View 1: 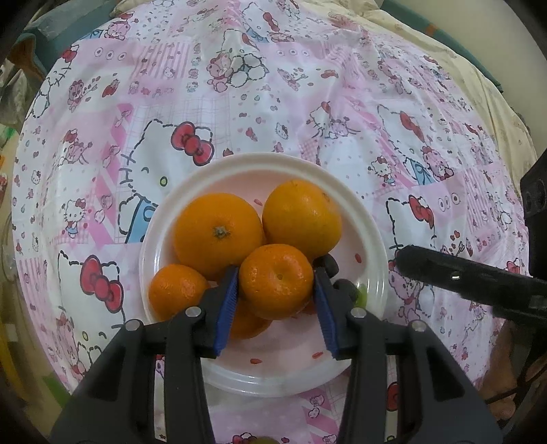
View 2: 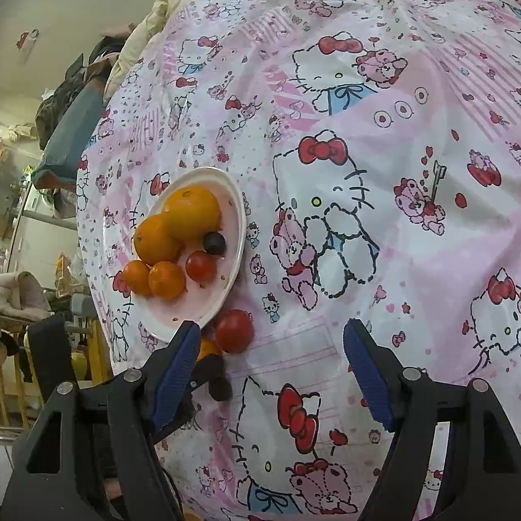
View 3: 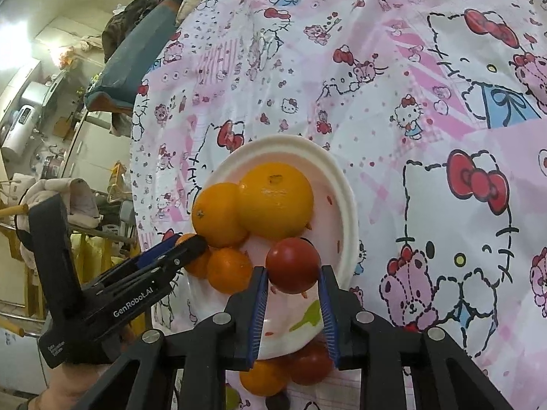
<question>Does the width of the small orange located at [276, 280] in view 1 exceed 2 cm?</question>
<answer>yes</answer>
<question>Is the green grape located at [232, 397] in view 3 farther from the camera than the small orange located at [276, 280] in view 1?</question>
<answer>yes</answer>
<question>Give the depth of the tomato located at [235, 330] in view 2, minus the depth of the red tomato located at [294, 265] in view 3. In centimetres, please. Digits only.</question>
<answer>8.6</answer>
